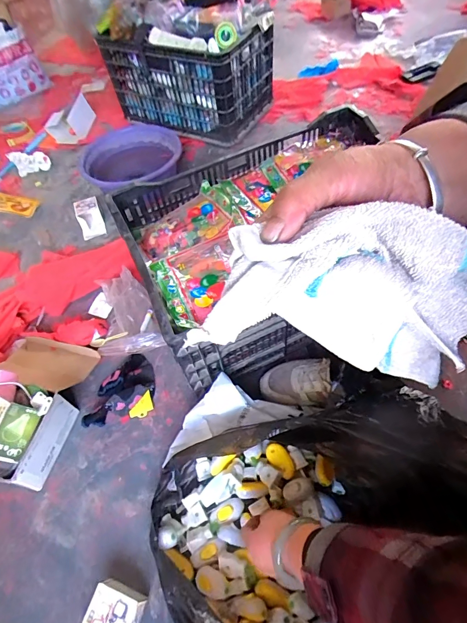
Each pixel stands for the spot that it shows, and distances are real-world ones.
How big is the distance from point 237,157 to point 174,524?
2.382 ft

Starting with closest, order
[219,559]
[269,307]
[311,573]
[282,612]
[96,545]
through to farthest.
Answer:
1. [269,307]
2. [311,573]
3. [282,612]
4. [219,559]
5. [96,545]

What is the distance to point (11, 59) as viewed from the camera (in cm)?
156.7

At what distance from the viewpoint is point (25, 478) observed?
579 mm

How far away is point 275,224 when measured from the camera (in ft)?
0.620

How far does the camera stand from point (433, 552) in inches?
10.07

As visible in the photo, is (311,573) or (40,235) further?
(40,235)

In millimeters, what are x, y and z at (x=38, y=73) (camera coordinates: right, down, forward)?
(-865, -1055, 1578)

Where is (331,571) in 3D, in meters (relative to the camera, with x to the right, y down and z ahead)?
(0.087, 0.232, 0.317)

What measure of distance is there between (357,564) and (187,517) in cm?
35.0

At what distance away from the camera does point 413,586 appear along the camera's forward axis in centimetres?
23.4

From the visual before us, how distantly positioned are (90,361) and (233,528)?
1.433 feet

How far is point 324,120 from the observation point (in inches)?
31.62

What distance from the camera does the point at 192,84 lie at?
1105mm

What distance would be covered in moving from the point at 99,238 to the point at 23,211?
0.328 meters

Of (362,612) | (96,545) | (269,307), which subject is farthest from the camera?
(96,545)

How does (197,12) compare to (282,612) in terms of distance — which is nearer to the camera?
(282,612)

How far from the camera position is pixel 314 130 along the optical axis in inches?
31.91

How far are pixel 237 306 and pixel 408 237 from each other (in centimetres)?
9.2

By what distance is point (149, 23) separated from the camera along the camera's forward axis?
103.7 cm

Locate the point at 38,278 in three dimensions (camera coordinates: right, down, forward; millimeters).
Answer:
(-471, -79, 859)

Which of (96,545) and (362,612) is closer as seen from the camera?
(362,612)

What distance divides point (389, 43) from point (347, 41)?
182mm
